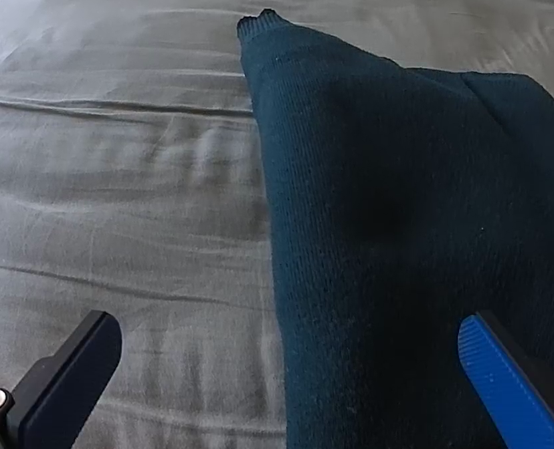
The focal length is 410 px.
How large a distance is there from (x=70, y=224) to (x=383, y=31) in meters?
0.312

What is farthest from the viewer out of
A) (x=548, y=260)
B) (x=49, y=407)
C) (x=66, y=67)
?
(x=66, y=67)

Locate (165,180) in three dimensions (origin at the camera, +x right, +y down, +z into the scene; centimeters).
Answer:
(-6.6, -2.6, 23.4)

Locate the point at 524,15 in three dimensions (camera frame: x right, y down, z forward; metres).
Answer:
(0.322, -0.265, 0.405)

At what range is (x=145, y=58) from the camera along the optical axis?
30.4cm

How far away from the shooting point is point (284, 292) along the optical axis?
0.166 metres

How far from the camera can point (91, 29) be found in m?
0.340

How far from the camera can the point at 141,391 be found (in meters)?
0.170

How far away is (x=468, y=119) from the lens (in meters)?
0.209

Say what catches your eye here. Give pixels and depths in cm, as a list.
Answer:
- dark green knit garment (395,239): 17.3 cm

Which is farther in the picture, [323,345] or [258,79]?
[258,79]

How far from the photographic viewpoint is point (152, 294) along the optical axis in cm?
19.6

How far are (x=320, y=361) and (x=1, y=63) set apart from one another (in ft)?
1.292

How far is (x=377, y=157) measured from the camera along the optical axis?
19.3cm

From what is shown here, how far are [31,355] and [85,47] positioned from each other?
0.905 feet

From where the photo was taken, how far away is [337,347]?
5.78 inches

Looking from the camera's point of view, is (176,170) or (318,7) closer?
(176,170)

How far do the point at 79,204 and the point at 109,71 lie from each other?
0.436 feet
